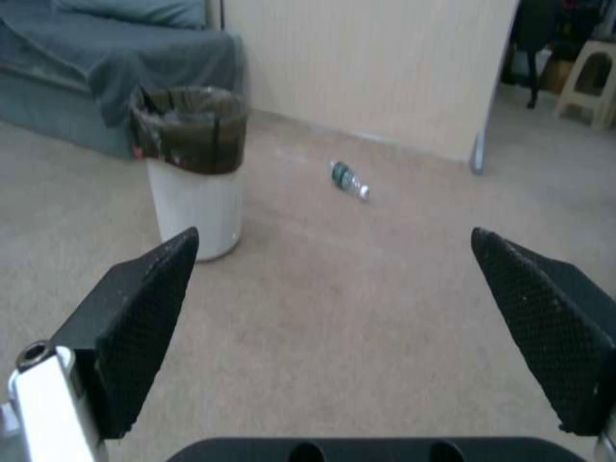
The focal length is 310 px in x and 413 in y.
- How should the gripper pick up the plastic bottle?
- Gently, around its middle.
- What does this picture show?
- A robot gripper's two dark fingers frame a view of a room with a lined white bin, a small plastic bottle on the floor, and a couch-like seat draped in blue-grey fabric.
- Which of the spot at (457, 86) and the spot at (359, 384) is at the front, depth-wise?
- The spot at (359, 384).
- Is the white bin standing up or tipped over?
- The white bin is standing upright.
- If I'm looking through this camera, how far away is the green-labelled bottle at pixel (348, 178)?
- ~103.8 centimeters.
